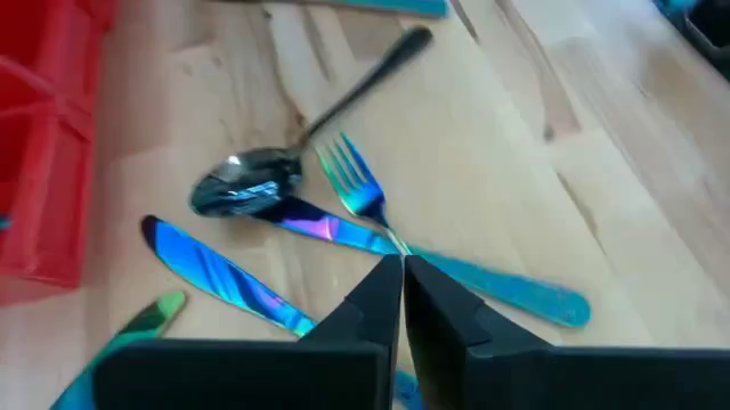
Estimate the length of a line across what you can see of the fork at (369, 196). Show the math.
Actual size ≈ 2.4 cm
Edge pixels: (348, 209), (382, 189)
Apparent size = √((382 − 348)² + (209 − 189)²) = 39 px
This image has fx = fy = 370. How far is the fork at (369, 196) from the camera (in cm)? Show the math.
Depth = focal length × actual size / apparent size = 370 × 2.4 / 39 = 22.8 cm
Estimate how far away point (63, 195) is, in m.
0.18
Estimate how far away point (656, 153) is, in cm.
22.4
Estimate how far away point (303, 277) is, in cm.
20.1
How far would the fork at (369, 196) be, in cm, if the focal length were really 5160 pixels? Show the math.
Depth = focal length × actual size / apparent size = 5160 × 2.4 / 39 = 317.5 cm
